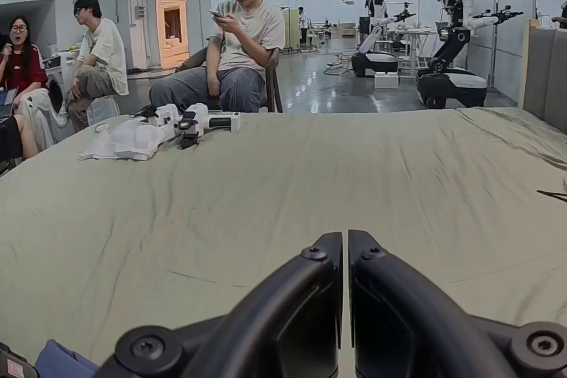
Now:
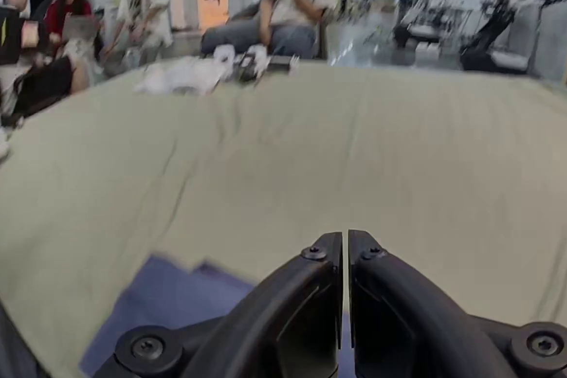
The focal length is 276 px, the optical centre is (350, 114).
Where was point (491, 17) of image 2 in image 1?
[447, 38]
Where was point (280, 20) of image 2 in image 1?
[228, 65]
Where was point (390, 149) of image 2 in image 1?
[317, 225]
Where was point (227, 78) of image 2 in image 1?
[168, 140]
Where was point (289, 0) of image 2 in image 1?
[236, 44]
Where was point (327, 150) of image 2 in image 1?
[253, 230]
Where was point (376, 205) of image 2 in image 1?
hidden
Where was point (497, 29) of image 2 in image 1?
[453, 50]
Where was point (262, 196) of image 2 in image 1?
[186, 288]
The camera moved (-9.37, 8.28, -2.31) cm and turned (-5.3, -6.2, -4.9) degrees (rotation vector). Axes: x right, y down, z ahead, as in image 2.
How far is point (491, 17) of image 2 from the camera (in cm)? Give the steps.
In image 1: (447, 38)
Lens distortion: too large to triangulate
Depth: about 242.7 cm
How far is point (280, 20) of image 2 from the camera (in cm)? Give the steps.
In image 1: (228, 65)
Lens distortion: too large to triangulate
Depth: about 150.5 cm
